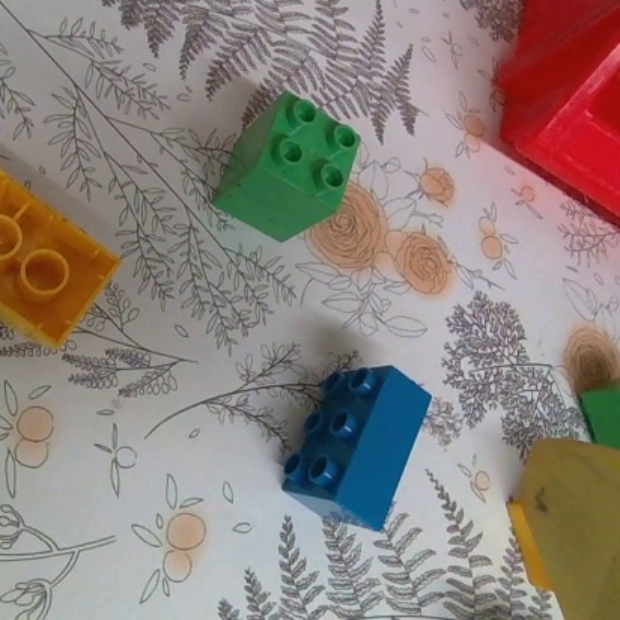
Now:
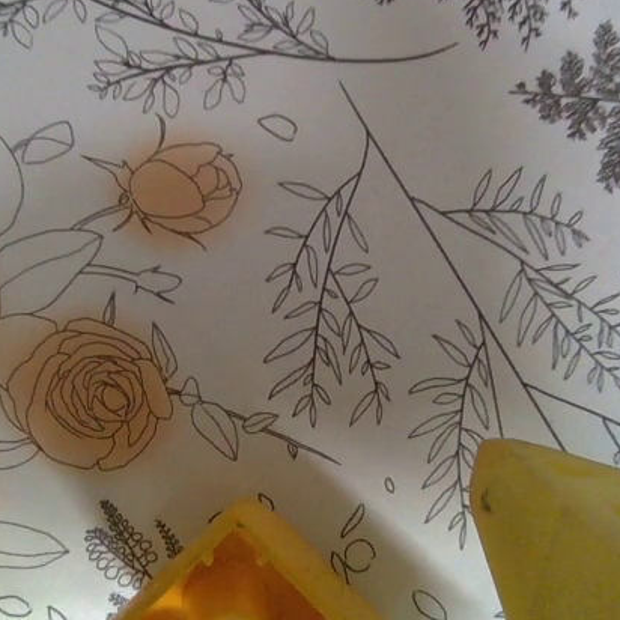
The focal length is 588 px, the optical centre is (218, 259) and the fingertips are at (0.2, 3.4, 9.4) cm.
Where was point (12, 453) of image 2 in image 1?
out of view
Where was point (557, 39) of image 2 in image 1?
out of view
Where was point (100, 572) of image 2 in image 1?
out of view
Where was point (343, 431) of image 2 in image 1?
[10, 142]
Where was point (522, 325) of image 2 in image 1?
[98, 89]
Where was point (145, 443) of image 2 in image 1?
out of view
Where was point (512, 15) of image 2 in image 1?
out of view
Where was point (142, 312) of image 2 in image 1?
out of view
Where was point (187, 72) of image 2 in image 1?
out of view
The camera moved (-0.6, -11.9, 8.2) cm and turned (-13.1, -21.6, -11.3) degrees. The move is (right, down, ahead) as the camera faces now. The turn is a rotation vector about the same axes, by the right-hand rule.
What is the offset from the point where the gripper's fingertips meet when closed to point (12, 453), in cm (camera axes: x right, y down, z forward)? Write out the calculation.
Same point in image 1: out of view, so can't triangulate
Estimated depth ≈ 10.3 cm
Right of the camera = (x - centre x) × depth / focal length = (12 - 218) × 10.3 / 588 = -3.6 cm
Down from the camera = (y - centre y) × depth / focal length = (453 - 259) × 10.3 / 588 = 3.4 cm
From the fingertips = (right, down, depth) - fingertips = (-3.6, 3.4, 10.3) - (0.2, 3.4, 9.4) = (-3.8, 0.0, 0.9) cm
Would closing now pinch that exact spot? maybe
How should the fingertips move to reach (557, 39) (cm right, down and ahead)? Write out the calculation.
Same point in image 1: out of view, so can't triangulate
Estimated depth ≈ 10.6 cm
Right of the camera = (x - centre x) × depth / focal length = (557 - 218) × 10.6 / 588 = 6.1 cm
Down from the camera = (y - centre y) × depth / focal length = (39 - 259) × 10.6 / 588 = -4.0 cm
From the fingertips = (right, down, depth) - fingertips = (6.1, -4.0, 10.6) - (0.2, 3.4, 9.4) = (5.9, -7.4, 1.2) cm
Would closing now pinch that exact spot? no
